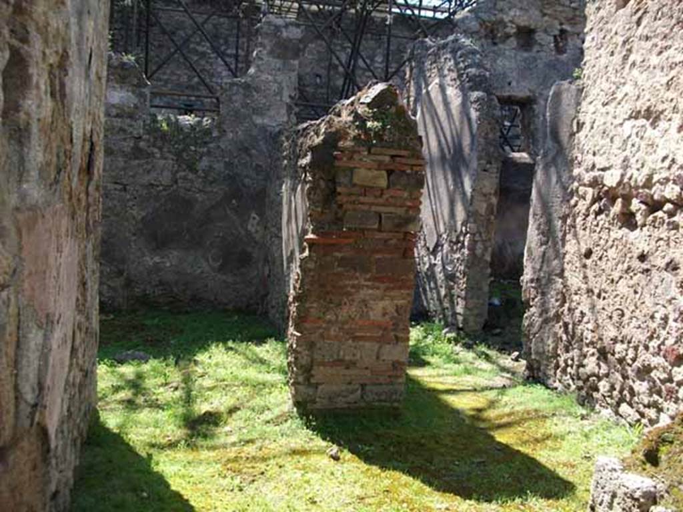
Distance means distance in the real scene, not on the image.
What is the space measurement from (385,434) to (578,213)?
88.4 inches

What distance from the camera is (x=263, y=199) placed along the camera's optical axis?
8797 mm

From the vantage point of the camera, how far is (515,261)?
9148mm

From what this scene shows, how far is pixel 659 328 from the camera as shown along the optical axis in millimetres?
4051

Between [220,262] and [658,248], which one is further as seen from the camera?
[220,262]

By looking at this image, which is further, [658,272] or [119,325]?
[119,325]

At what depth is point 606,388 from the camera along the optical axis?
4.71 m

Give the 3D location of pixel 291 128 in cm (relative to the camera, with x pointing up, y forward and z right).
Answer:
(146, 770, -57)

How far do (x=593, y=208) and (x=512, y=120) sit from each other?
832cm

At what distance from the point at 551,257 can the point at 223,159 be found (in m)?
4.74

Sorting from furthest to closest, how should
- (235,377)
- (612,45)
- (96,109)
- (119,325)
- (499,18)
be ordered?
(499,18)
(119,325)
(235,377)
(612,45)
(96,109)

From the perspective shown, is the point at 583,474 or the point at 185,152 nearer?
the point at 583,474

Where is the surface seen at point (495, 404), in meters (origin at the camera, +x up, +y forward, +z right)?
(-1.15, 5.23, 1.19)

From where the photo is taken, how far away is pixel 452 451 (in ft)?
14.1

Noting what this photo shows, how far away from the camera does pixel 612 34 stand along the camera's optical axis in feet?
15.4

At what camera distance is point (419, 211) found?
4617mm

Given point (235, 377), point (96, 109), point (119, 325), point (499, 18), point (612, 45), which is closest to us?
point (96, 109)

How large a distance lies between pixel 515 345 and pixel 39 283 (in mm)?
5731

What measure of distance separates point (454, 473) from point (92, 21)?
309 centimetres

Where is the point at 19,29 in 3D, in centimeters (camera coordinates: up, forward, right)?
(68, 203, -97)

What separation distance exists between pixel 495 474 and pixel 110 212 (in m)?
6.02

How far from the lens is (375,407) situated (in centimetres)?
473

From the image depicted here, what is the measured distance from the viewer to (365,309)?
15.2 feet
